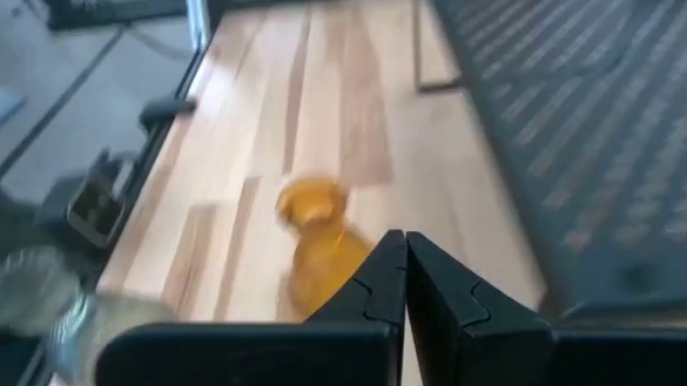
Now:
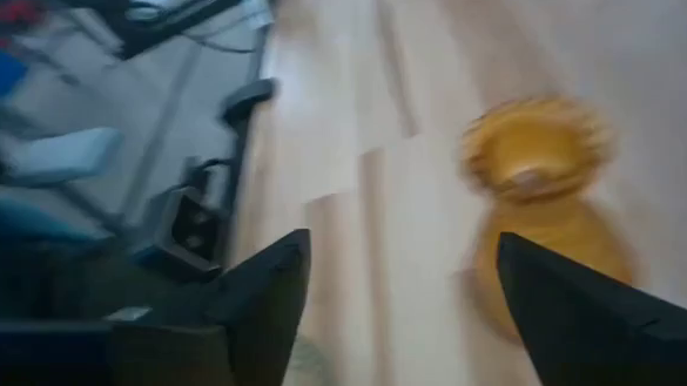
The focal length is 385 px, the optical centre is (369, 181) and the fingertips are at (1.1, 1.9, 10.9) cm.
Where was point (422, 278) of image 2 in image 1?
[261, 272]
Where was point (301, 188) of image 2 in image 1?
[192, 193]
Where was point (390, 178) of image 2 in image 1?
[262, 201]
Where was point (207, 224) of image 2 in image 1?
[106, 207]
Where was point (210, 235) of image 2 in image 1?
[107, 216]
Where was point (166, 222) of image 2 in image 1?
[73, 199]
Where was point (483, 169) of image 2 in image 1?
[290, 213]
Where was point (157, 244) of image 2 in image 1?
[65, 216]
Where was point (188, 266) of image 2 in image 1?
[86, 240]
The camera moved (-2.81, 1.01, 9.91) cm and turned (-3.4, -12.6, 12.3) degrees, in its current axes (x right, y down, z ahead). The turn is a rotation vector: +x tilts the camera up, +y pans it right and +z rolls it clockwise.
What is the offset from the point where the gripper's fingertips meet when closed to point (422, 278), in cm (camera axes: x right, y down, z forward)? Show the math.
In image 1: (261, 272)
Lens distortion: small
Corrected for the turn = (261, 272) rotated by (3.4, 12.6, -12.3) degrees = (367, 257)
Shift in x = 367 - 422 = -55 px
Pixels from centre = 367 - 369 = -2 px
Depth = (focal length · move right - pixels from centre · move ahead) / shift = (385 · (-2.81) - (-2) · 9.91) / (-55) = (-1081.85 - (-19.82)) / (-55) = -1062.03 / (-55) = 19.3 cm
Right of the camera = (x - centre x) · depth / focal length = (422 - 369) · 19.3 / 385 = 2.7 cm
Down from the camera = (y - centre y) · depth / focal length = (278 - 181) · 19.3 / 385 = 4.9 cm
From the fingertips = (right, down, depth) - fingertips = (2.7, 4.9, 19.3) - (1.1, 1.9, 10.9) = (1.6, 3.0, 8.4) cm
Would the fingertips close on that exact spot? no
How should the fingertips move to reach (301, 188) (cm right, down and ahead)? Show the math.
In image 1: (192, 193)
Lens distortion: small, but the point shifts too little to triangulate reliably
Depth ≈ 26.8 cm
Right of the camera = (x - centre x) · depth / focal length = (301 - 369) · 26.8 / 385 = -4.7 cm
Down from the camera = (y - centre y) · depth / focal length = (188 - 181) · 26.8 / 385 = 0.5 cm
From the fingertips = (right, down, depth) - fingertips = (-4.7, 0.5, 26.8) - (1.1, 1.9, 10.9) = (-5.8, -1.4, 15.9) cm
Would the fingertips close on that exact spot? no
